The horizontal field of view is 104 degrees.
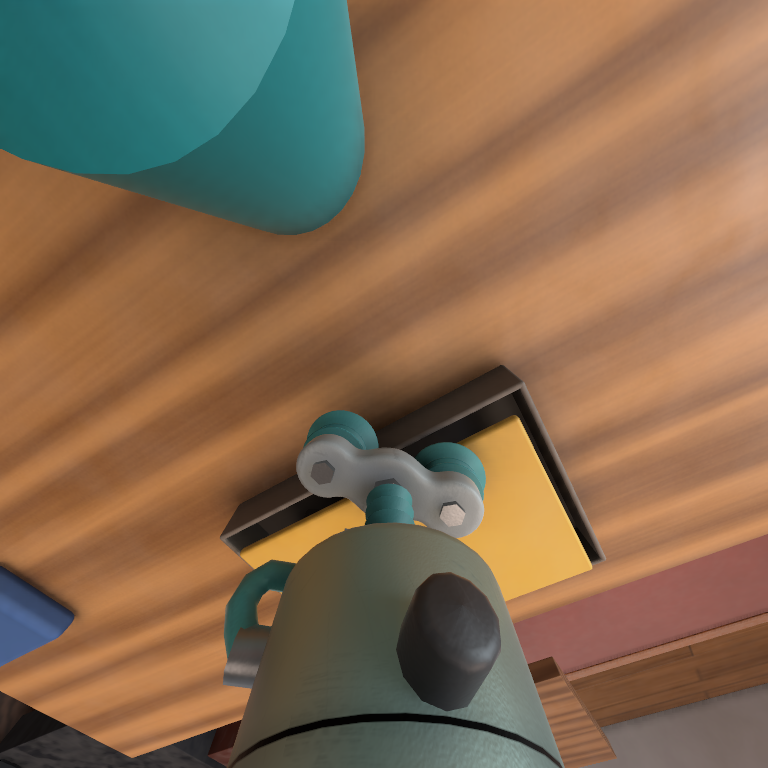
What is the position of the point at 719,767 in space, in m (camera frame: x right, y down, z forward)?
(1.733, 1.981, 1.535)

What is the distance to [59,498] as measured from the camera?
7.36 inches

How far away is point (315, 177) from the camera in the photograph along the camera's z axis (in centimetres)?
8.1

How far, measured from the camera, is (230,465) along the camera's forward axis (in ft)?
0.584

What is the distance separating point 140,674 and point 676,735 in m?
2.908

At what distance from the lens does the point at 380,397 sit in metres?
0.162

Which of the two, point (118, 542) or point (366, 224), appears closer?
point (366, 224)

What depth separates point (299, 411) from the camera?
0.165 metres

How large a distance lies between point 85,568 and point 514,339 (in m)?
0.322

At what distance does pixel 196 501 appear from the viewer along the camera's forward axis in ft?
0.617

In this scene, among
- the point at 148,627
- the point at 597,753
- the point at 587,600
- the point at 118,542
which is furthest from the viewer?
the point at 587,600

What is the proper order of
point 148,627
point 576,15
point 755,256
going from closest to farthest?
point 576,15, point 755,256, point 148,627

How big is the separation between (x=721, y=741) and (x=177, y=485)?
3022 millimetres

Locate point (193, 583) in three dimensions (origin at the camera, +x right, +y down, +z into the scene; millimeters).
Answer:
(-138, 145, 216)

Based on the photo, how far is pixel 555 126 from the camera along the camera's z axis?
11.8cm

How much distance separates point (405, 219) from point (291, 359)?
0.086 meters

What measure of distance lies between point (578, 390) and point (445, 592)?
156mm

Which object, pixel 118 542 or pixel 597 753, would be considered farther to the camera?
pixel 597 753

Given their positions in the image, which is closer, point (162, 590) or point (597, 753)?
point (162, 590)

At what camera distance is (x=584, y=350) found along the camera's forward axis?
15.2 centimetres

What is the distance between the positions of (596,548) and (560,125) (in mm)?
209

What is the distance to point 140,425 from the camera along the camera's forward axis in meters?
0.168

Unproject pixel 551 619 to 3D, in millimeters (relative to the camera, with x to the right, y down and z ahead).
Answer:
(800, 1124, 1418)
